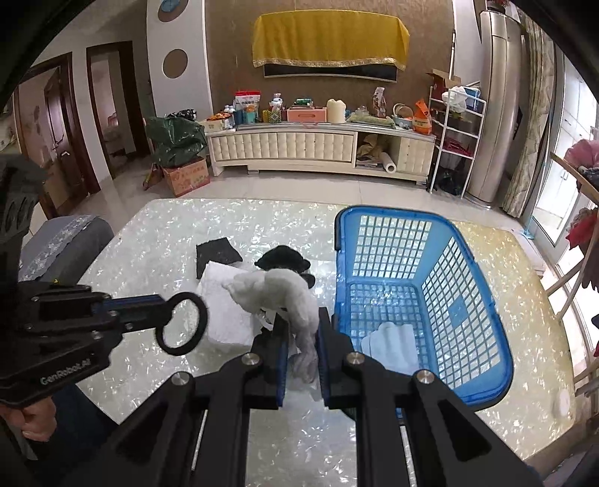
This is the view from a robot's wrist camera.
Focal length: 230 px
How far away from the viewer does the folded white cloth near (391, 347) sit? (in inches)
Roughly 10.6 inches.
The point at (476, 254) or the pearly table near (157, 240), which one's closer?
The point at (476, 254).
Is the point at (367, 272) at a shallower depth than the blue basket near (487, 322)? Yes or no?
No.
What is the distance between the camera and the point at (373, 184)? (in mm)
Roughly 1507 millimeters.
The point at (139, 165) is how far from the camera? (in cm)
Roughly 232.9 centimeters.
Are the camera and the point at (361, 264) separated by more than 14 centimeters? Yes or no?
Yes.
